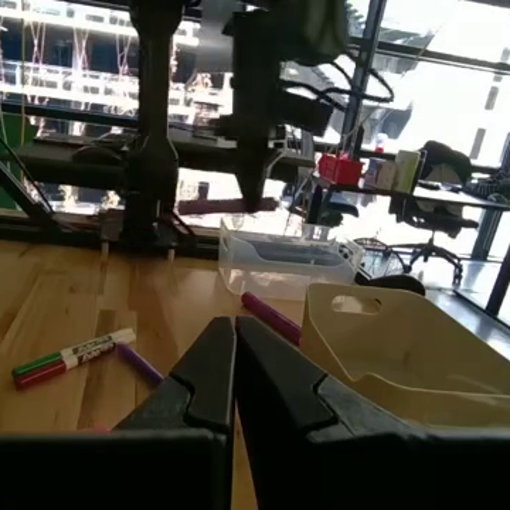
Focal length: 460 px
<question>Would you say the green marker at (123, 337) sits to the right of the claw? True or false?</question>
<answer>false</answer>
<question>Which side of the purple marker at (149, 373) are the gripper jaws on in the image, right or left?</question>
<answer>right</answer>
